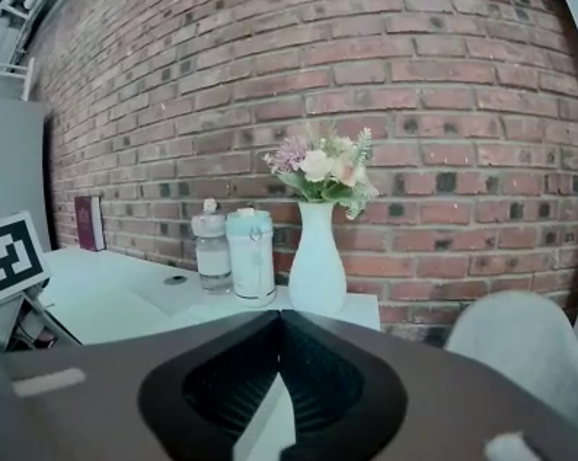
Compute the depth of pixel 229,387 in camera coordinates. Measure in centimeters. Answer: 7.6 centimeters
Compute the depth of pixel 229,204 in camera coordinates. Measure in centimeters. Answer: 52.9 centimeters
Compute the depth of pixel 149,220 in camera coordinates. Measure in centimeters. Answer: 62.9 centimeters
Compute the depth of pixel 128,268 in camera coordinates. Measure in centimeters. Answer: 59.6 centimeters
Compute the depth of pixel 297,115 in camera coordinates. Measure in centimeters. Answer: 43.3 centimeters
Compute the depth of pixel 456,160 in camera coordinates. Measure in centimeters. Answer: 36.4 centimeters
